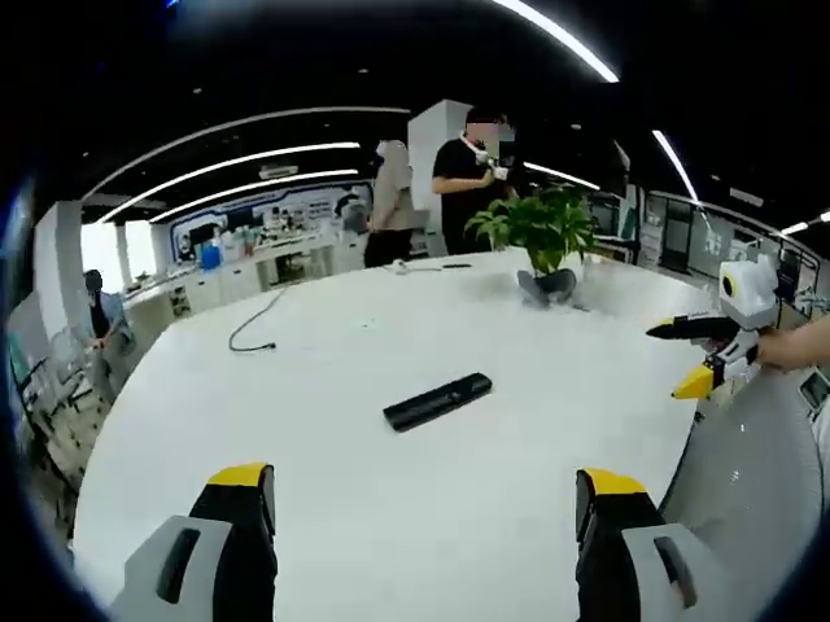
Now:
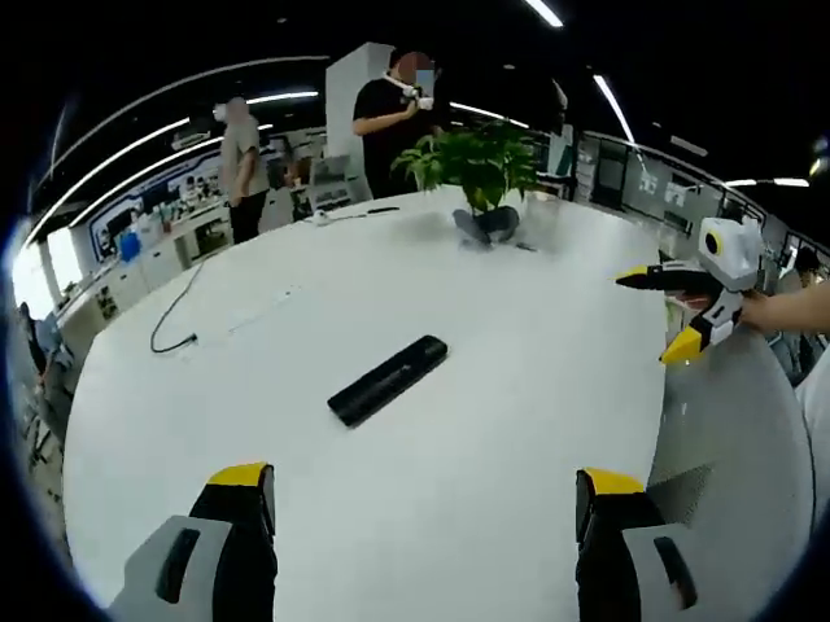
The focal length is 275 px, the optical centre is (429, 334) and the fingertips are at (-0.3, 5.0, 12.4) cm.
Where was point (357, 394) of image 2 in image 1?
[410, 408]
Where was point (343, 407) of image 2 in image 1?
[395, 416]
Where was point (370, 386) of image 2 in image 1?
[421, 404]
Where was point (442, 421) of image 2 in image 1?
[476, 439]
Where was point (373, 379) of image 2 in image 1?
[426, 399]
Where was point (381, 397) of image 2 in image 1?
[429, 413]
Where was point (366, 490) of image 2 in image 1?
[399, 482]
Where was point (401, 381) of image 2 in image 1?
[448, 404]
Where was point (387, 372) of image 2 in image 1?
[438, 395]
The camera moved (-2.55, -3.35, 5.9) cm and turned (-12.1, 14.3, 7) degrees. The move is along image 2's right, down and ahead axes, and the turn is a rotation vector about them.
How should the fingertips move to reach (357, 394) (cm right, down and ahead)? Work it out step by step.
In image 1: (410, 408)
Lens distortion: small
Without the rotation = (410, 408) rotated by (12.1, -14.3, -7) degrees = (346, 356)
Parallax in y = 356 - 394 = -38 px
Pixels from centre = 356 - 334 = 22 px
Depth = (focal length * move down - pixels from centre * move ahead) / parallax = (275 * (-3.35) - 22 * 5.9) / (-38) = (-921.25 - 129.8) / (-38) = -1051.05 / (-38) = 27.7 cm
Right of the camera: about -7.5 cm
Down from the camera: about 6.3 cm
From the fingertips = (right, down, depth) - fingertips = (-7.5, 6.3, 27.7) - (-0.3, 5.0, 12.4) = (-7.2, 1.3, 15.3) cm
Between the fingers? no
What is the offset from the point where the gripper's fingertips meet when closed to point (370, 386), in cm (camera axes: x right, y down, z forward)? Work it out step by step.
In image 1: (421, 404)
Lens distortion: small
Without the rotation = (421, 404) rotated by (12.1, -14.3, -7) degrees = (357, 350)
Parallax in y = 350 - 386 = -36 px
Pixels from centre = 350 - 334 = 16 px
Depth = (focal length * move down - pixels from centre * move ahead) / parallax = (275 * (-3.35) - 16 * 5.9) / (-36) = (-921.25 - 94.4) / (-36) = -1015.65 / (-36) = 28.2 cm
Right of the camera: about -6.3 cm
Down from the camera: about 5.6 cm
From the fingertips = (right, down, depth) - fingertips = (-6.3, 5.6, 28.2) - (-0.3, 5.0, 12.4) = (-6.0, 0.6, 15.8) cm
Between the fingers? no
